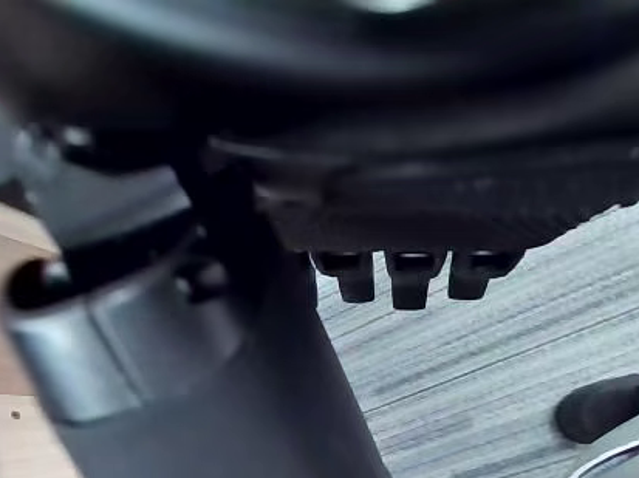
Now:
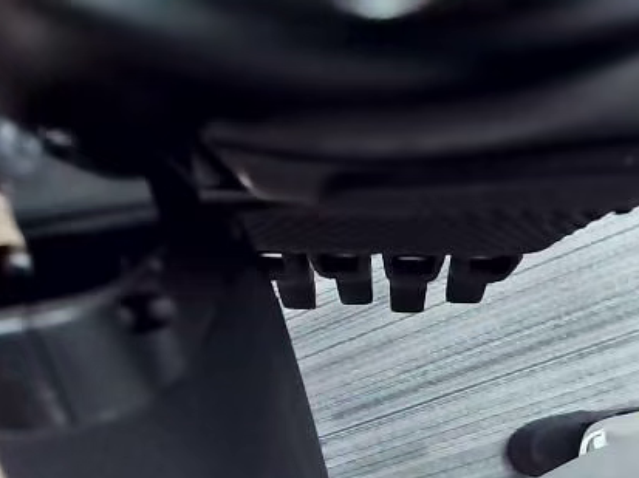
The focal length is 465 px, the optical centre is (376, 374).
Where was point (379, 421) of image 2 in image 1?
[421, 395]
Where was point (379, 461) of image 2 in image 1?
[423, 435]
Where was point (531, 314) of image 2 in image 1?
[576, 277]
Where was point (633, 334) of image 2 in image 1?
out of view
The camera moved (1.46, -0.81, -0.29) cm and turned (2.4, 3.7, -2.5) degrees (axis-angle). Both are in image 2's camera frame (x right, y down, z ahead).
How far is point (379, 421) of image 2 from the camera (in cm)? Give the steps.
Match in image 1: (421, 395)
Lens distortion: small
Without the rotation = (421, 395) rotated by (-2.4, -3.7, 2.5) degrees = (390, 416)
Shift in x = 390 - 379 = 11 px
Pixels from centre = 390 - 376 = 14 px
Depth = (focal length · move right - pixels from centre · move ahead) / shift = (465 · 1.46 - 14 · (-0.29)) / 11 = (678.9 - (-4.06)) / 11 = 682.96 / 11 = 62.1 cm
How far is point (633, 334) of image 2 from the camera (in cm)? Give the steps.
Match in image 1: out of view, so can't triangulate
Depth by eye ≈ 52.7 cm
